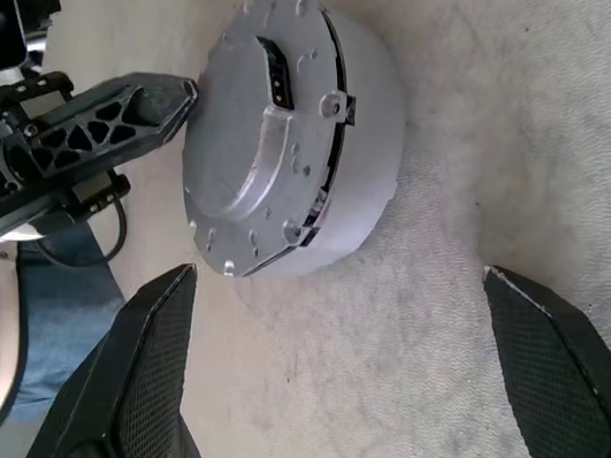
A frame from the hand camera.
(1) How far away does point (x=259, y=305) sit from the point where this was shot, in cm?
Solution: 19 cm
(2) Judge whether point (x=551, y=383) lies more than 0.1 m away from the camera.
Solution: No
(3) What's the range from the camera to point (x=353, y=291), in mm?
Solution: 145 mm
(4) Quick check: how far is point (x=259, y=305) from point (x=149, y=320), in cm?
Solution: 11 cm
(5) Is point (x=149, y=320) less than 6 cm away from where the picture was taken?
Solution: No
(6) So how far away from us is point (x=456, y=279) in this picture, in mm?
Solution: 117 mm
